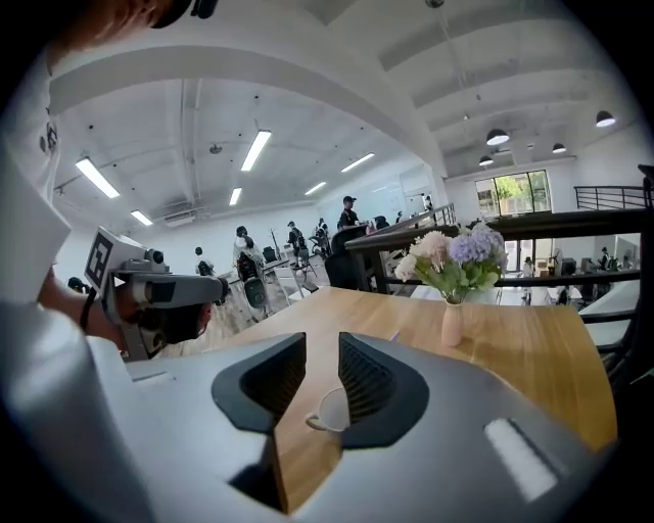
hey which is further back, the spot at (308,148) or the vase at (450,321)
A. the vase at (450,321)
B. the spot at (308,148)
B
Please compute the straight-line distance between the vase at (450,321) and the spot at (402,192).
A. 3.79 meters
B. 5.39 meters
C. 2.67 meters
B
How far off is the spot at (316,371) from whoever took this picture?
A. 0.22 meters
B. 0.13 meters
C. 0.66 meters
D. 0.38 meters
D
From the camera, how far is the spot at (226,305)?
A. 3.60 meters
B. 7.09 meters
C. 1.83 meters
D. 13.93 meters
A
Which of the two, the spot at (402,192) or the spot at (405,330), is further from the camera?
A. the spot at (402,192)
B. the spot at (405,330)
A
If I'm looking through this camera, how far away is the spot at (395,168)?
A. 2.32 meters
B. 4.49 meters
B
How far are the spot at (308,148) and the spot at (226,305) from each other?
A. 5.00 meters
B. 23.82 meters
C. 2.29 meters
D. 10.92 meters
A
